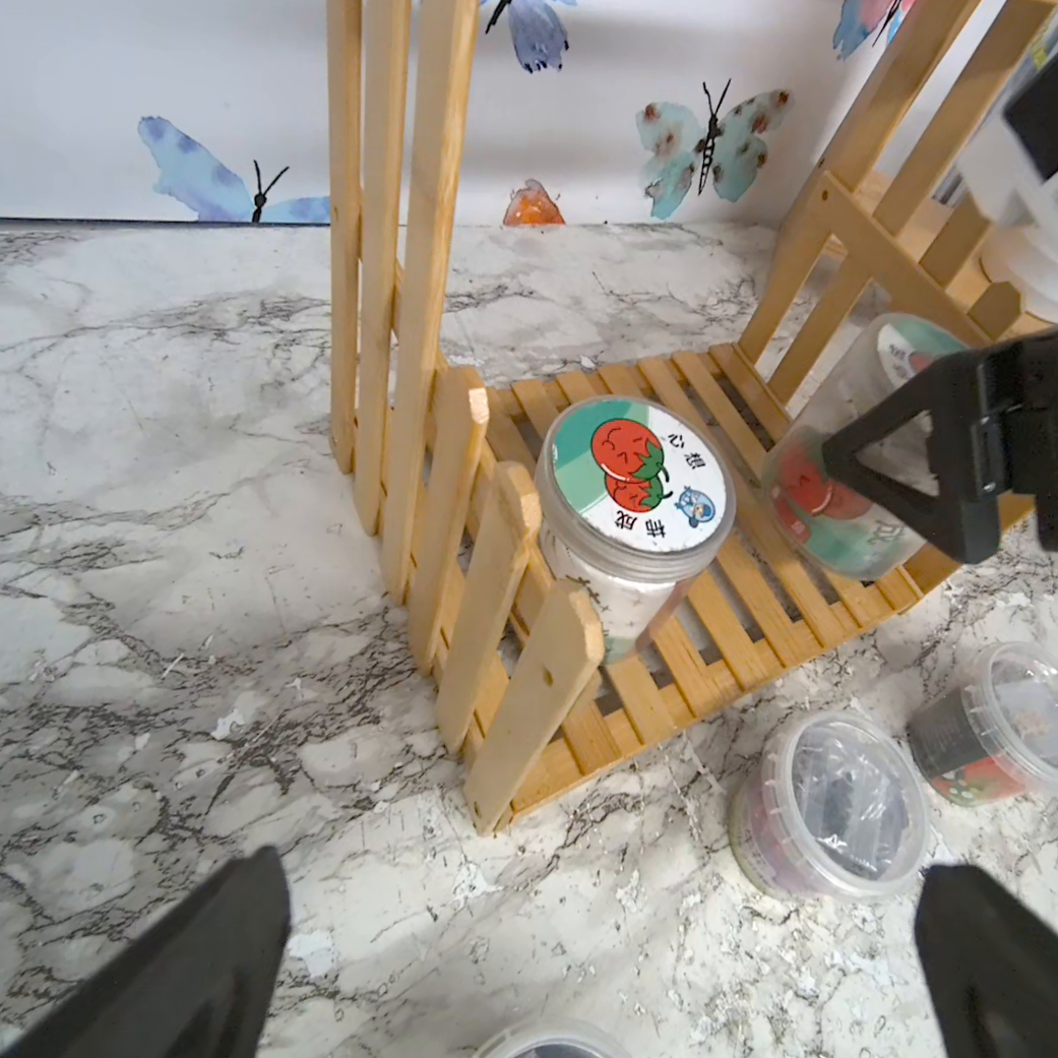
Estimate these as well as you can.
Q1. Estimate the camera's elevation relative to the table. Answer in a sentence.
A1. It's 306 mm up.

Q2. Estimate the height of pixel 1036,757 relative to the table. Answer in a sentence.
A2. Its height is 66 mm.

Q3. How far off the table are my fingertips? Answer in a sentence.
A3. I'd estimate 205 mm.

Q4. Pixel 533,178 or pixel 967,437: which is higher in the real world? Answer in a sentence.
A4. It's pixel 967,437.

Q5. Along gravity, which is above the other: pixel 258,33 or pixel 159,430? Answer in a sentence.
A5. Pixel 258,33 is higher.

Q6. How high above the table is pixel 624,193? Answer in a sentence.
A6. It's 16 mm up.

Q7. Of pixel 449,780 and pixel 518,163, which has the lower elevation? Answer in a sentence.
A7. It's pixel 449,780.

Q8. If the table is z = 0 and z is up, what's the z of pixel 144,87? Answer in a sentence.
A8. It's 64 mm up.

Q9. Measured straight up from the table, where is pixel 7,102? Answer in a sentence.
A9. Its height is 50 mm.

